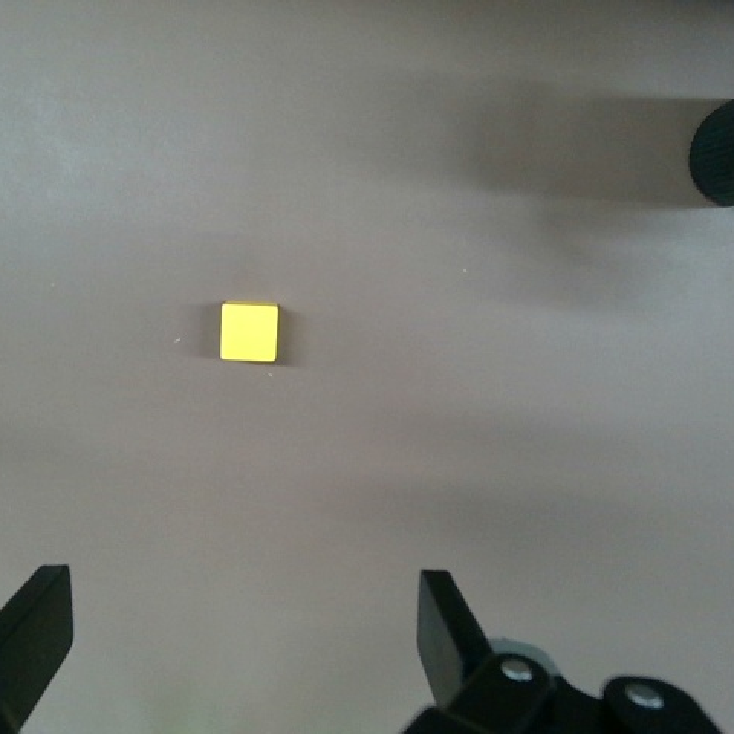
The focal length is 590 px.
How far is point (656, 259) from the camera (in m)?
0.56
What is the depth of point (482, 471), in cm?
60.2
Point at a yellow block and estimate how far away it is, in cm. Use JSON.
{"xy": [250, 324], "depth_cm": 52.5}
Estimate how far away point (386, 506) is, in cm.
61.0
